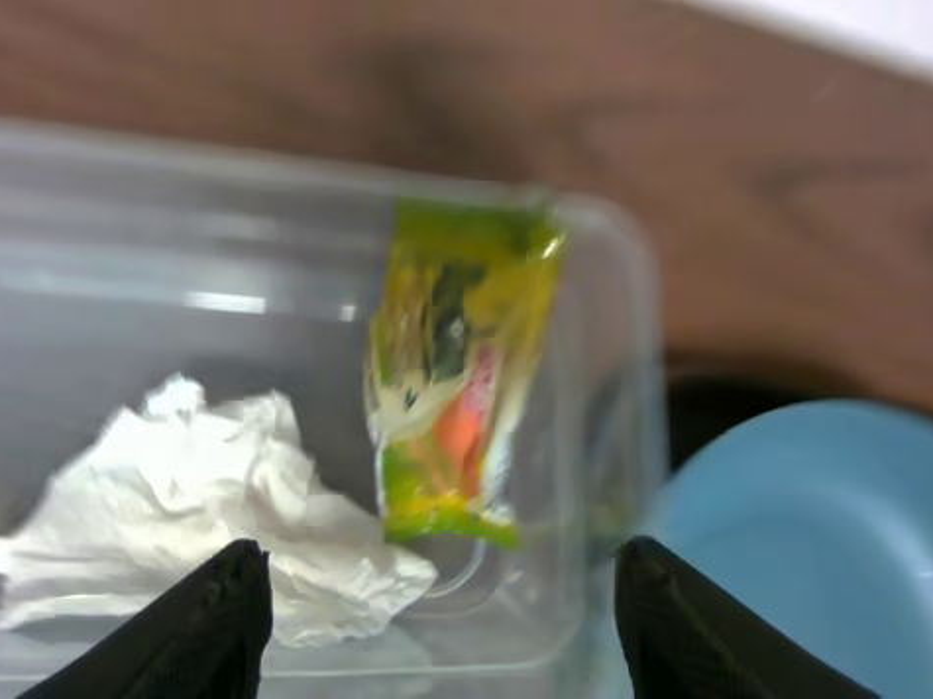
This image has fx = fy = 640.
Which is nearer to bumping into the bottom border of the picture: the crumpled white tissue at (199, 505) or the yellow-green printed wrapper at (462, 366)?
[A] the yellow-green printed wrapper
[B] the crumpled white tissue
B
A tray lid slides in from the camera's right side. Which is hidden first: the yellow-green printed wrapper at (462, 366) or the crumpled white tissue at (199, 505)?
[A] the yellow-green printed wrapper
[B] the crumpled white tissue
A
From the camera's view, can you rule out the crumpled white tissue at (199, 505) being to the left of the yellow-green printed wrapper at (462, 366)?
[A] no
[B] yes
A
